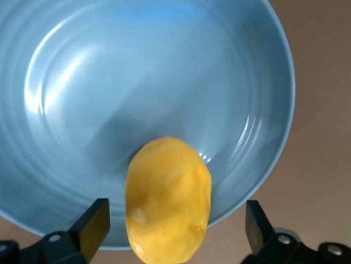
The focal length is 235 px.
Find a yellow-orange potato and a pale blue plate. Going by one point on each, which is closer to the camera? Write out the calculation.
Yellow-orange potato: at (169, 200), depth ~ 12.7 cm
Pale blue plate: at (260, 63), depth ~ 14.8 cm
Depths: 12.7 < 14.8
Closer: yellow-orange potato
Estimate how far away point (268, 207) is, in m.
0.219
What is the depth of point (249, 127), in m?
0.171
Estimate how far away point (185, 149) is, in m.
0.140
